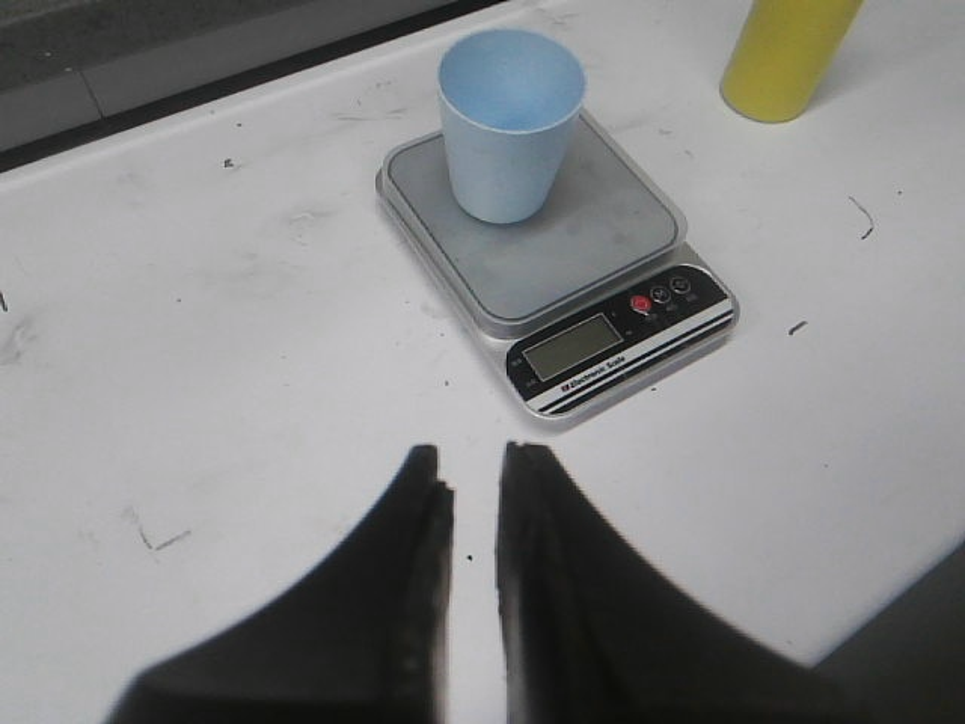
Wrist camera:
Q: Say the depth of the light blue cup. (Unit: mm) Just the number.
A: 416
